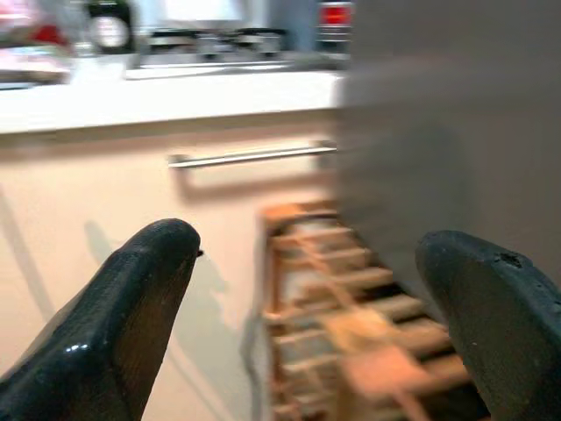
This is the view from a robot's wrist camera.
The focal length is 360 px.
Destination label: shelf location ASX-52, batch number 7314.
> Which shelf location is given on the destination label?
The shelf location is ASX-52.
> How far does the camera sit from the spot at column 285, row 27? A rough figure will do. Answer in a sentence.
The spot at column 285, row 27 lies at roughly 0.81 m from the camera.
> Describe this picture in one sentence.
Two dark gripper fingers are in front of a pale cabinet with a metal bar handle and a white countertop, with a blurry wooden slatted rack beside a grey panel on the right.
> Need the farther of the spot at column 222, row 365 and the spot at column 4, row 225 from the camera. Answer in a sentence.
In terms of distance to the camera, between the spot at column 222, row 365 and the spot at column 4, row 225 the larger belongs to the spot at column 222, row 365.
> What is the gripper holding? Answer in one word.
Nothing
> Tell me how much more distant the spot at column 319, row 160 is than the spot at column 473, row 357. A rough figure will do. Answer in a sentence.
The spot at column 319, row 160 sits deeper in the scene than the spot at column 473, row 357, by 0.39 m.
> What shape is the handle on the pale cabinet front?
A long, straight bar
> Depth to the metal drawer handle at column 250, row 156, please. A rough figure will do. Answer in a sentence.
The camera sees the metal drawer handle at column 250, row 156 at a depth of 0.44 m.
